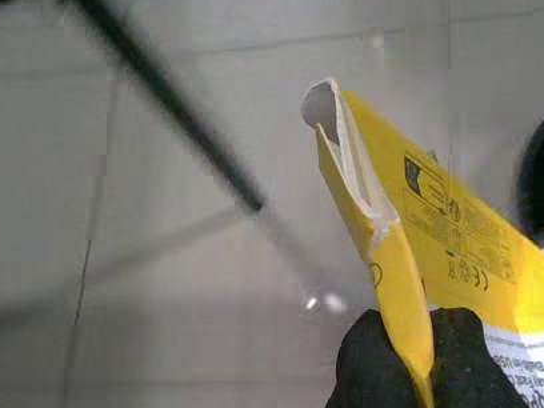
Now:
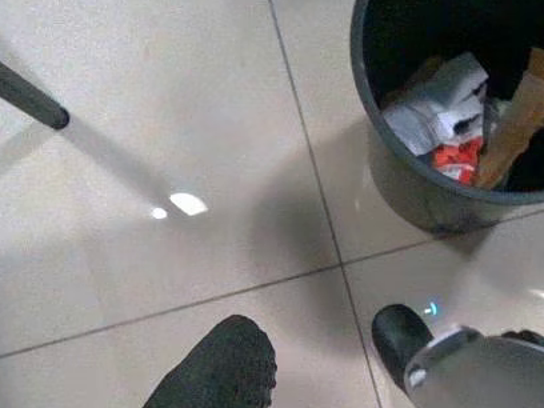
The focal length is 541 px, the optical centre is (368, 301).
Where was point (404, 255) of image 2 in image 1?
hidden
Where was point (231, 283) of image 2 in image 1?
hidden
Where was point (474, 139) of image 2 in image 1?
out of view
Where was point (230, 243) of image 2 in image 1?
hidden
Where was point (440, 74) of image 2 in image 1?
out of view
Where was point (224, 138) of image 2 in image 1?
hidden
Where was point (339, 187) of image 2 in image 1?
hidden
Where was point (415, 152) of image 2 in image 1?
out of view
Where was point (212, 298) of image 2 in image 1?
hidden
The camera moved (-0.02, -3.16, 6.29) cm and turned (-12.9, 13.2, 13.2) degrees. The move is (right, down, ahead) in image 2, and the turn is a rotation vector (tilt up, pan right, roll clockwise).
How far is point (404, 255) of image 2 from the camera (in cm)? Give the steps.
Match in image 1: hidden, so can't triangulate
Depth by eye ≈ 65.3 cm
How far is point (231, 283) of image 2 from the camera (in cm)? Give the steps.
Match in image 1: hidden, so can't triangulate
Depth by eye ≈ 64.5 cm
